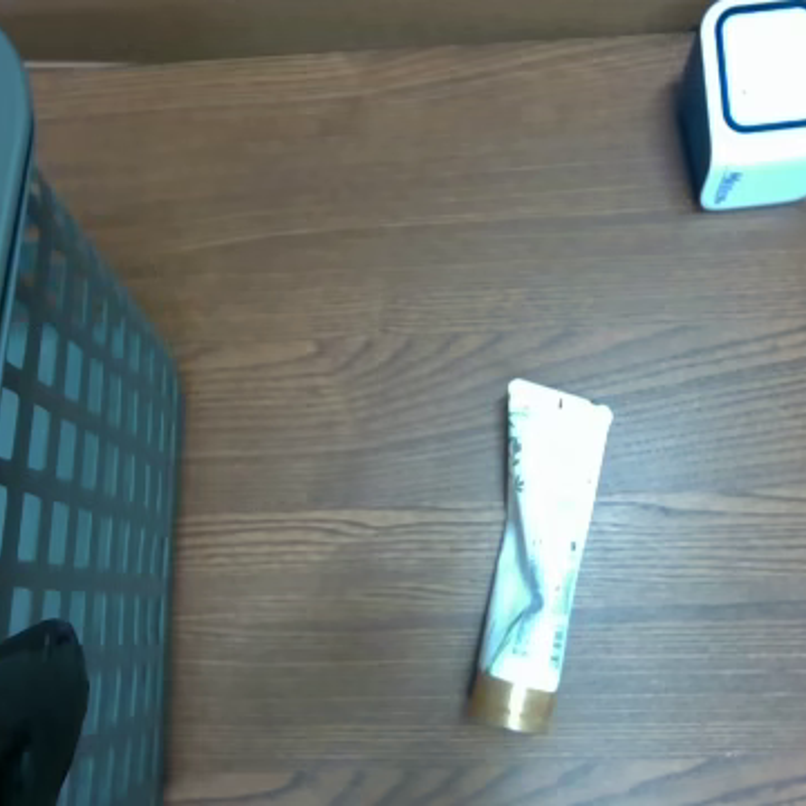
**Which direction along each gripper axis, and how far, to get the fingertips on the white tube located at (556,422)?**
right 6.6 centimetres, down 14.5 centimetres, forward 34.8 centimetres

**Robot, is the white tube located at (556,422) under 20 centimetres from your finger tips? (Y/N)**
N

